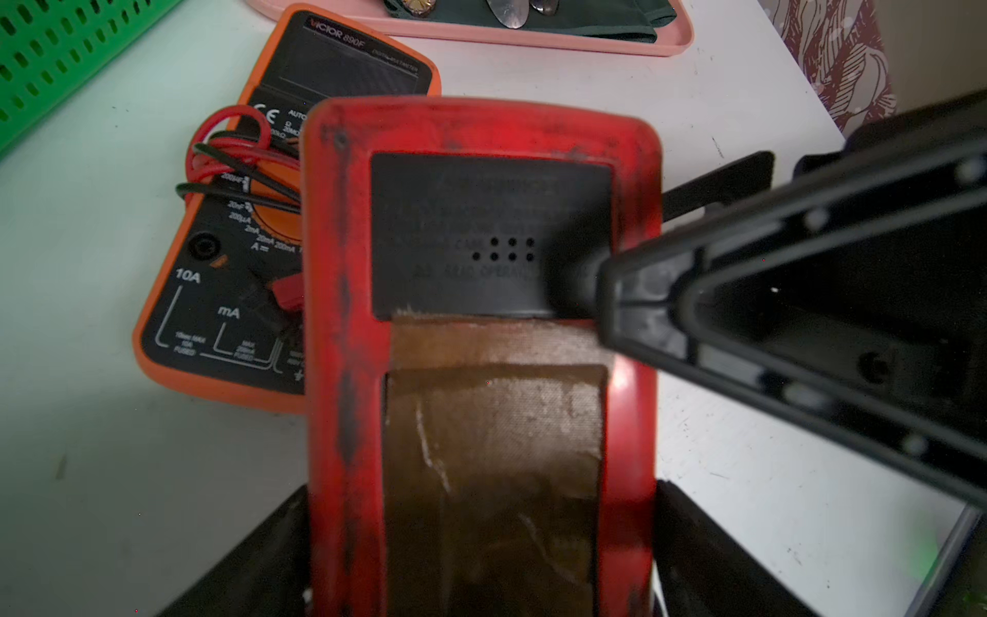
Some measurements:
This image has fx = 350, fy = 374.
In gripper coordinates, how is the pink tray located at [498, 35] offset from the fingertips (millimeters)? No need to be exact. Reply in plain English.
The pink tray located at [498, 35] is 9 mm to the right, 136 mm up and 246 mm forward.
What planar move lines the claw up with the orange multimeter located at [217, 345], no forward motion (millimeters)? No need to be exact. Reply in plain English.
About 94 mm to the left and 20 mm up.
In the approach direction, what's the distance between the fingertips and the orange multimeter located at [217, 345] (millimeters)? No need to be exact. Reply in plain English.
Around 39 mm to go.
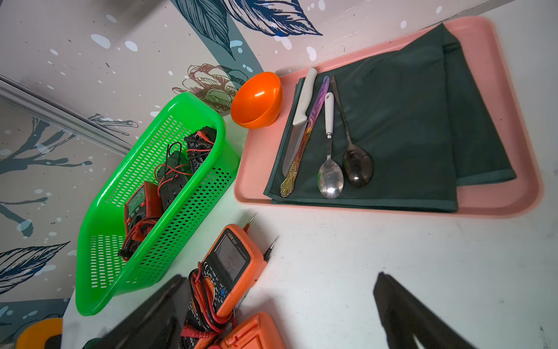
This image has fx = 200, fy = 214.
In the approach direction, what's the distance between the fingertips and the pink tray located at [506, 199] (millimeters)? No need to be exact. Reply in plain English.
Around 101 mm to go.
